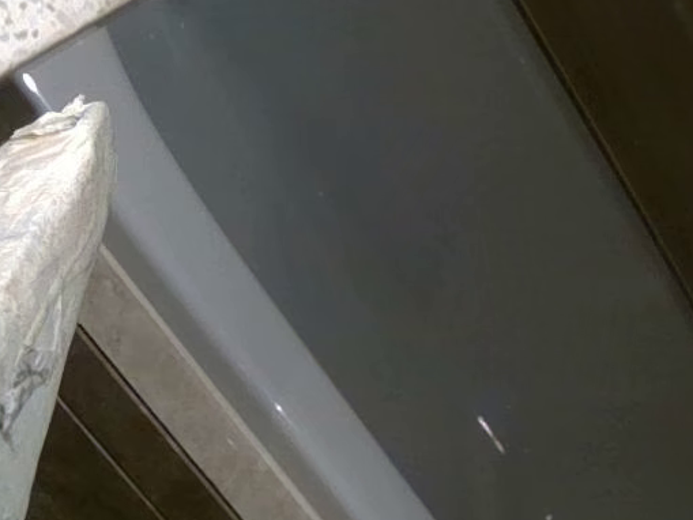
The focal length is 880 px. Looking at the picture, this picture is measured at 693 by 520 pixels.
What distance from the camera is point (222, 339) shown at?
0.546 metres

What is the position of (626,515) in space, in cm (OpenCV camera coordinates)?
(36.0, 32.6, 114.4)

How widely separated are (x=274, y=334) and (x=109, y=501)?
6.05 inches

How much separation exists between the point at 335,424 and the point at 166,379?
129mm

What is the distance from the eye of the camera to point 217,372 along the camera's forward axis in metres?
0.547

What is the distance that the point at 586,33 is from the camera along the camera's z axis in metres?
1.157

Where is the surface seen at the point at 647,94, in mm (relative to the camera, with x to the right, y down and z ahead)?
(411, -226, 1172)

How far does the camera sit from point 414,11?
1010 mm

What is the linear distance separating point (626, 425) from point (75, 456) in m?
0.848

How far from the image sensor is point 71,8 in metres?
0.220

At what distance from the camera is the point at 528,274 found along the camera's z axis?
109.4cm

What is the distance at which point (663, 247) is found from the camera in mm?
1287

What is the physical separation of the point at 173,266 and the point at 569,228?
0.757m

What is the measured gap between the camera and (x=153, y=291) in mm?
524

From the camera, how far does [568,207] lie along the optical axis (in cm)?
116.7

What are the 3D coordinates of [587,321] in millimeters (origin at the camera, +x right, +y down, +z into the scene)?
(323, 82, 1179)

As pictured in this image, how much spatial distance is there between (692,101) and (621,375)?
1.263 feet

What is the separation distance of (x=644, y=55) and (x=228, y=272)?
0.801 meters
